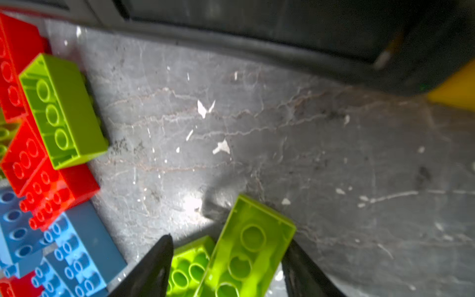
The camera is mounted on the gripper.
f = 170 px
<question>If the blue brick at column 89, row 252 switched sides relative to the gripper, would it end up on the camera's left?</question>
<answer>no</answer>
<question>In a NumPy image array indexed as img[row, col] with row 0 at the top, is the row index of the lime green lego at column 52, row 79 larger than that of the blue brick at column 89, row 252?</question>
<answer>no</answer>
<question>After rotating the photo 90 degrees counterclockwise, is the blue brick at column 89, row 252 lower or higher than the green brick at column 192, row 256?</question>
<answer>lower</answer>
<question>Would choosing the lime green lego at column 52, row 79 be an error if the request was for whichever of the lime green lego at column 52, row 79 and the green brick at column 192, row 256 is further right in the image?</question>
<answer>yes</answer>
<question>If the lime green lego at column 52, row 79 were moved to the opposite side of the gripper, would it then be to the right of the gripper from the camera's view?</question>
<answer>yes</answer>
